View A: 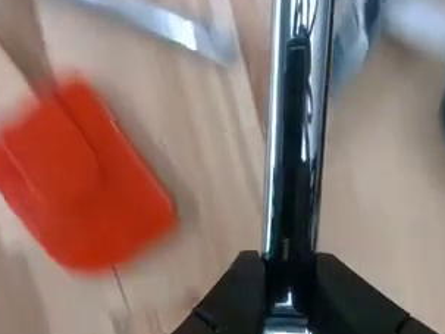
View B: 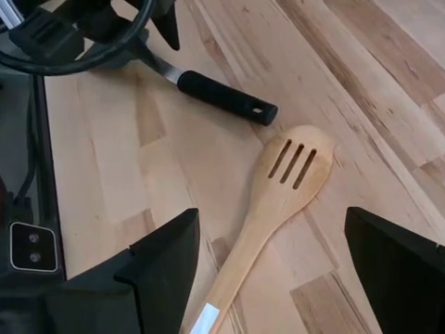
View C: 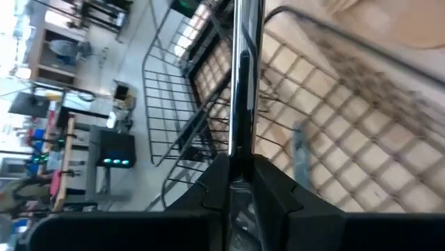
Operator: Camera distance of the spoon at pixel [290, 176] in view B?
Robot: The depth is 26.1 cm.
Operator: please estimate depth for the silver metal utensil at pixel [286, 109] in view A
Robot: Its depth is about 9.3 cm.
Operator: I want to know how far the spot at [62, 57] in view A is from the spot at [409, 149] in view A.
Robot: 17.2 cm
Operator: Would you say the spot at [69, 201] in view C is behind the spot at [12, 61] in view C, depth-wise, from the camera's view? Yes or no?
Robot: no
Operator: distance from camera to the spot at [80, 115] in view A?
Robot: Depth: 22.9 cm.
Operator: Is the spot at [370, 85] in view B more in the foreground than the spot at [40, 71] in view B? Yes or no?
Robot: no
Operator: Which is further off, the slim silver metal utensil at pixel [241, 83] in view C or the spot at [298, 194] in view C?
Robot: The slim silver metal utensil at pixel [241, 83] in view C, I'd say.
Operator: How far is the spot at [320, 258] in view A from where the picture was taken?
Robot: Roughly 10.0 cm from the viewpoint.
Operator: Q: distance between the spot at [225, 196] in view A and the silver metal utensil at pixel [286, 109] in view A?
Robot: Just about 13.7 cm.
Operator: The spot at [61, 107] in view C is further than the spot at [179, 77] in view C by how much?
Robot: Around 304.6 cm, I think.
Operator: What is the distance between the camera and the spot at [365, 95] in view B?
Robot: Around 28.1 cm.
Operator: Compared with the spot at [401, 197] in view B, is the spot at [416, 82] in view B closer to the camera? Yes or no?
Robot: no
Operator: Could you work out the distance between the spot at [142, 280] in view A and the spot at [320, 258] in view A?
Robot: About 14.6 cm.
